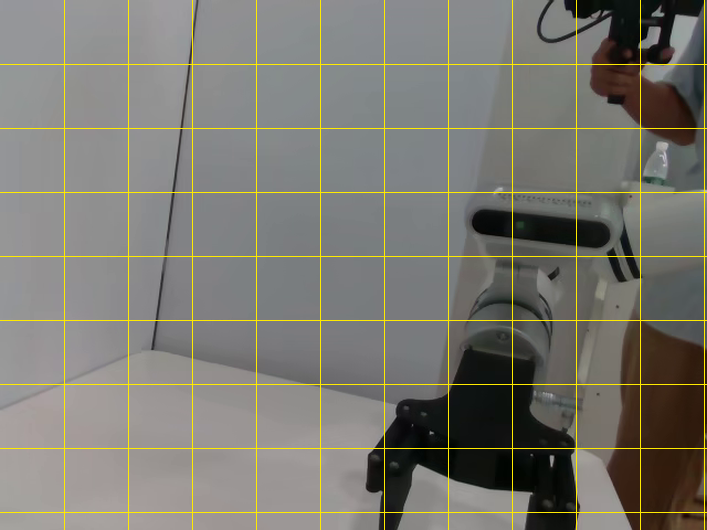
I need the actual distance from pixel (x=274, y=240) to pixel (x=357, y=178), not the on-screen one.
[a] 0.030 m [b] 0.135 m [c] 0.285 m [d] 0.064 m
[b] 0.135 m

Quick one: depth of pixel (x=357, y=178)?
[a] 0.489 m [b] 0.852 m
[b] 0.852 m

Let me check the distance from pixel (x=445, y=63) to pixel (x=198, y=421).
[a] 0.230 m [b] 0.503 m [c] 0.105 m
[b] 0.503 m

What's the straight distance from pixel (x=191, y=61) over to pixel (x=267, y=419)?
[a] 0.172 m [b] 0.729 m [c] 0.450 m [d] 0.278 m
[c] 0.450 m

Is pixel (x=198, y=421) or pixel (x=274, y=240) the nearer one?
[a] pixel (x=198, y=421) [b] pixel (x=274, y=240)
[a] pixel (x=198, y=421)

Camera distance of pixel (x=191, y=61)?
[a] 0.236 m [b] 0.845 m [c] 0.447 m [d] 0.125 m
[b] 0.845 m

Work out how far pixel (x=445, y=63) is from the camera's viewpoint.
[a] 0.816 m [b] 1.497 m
[a] 0.816 m

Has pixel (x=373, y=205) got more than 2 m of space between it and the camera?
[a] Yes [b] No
[b] No

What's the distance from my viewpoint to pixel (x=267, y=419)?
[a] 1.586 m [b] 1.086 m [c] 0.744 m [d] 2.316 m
[c] 0.744 m

